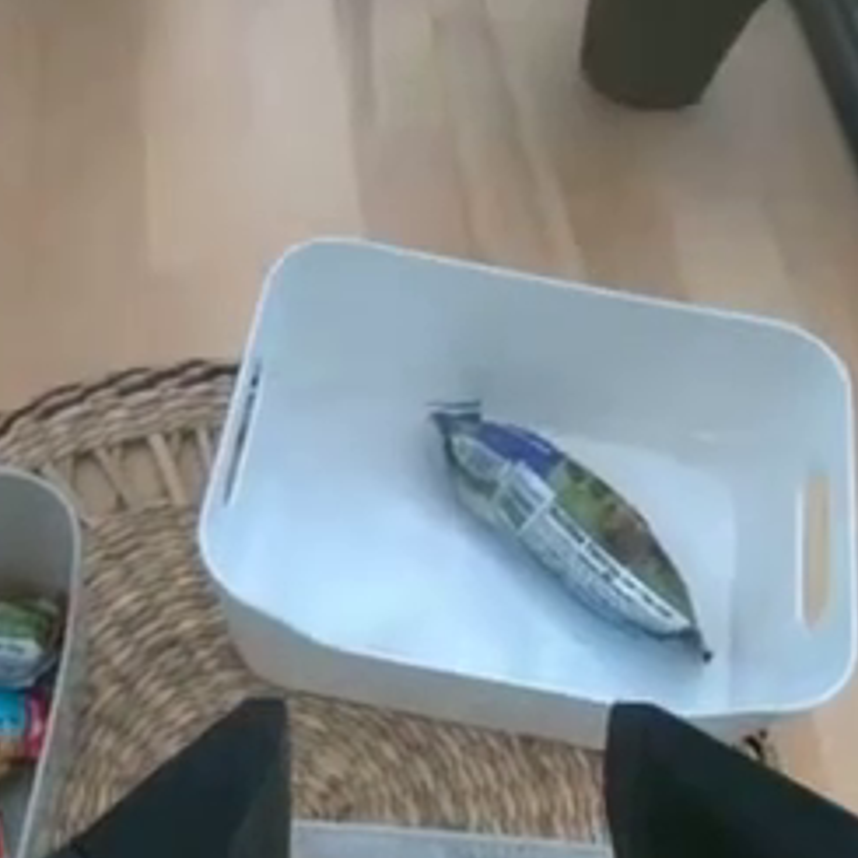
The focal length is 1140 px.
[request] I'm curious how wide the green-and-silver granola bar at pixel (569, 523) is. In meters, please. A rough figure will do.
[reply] 0.04 m.
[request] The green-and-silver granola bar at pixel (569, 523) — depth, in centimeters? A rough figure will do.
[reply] 41 cm.
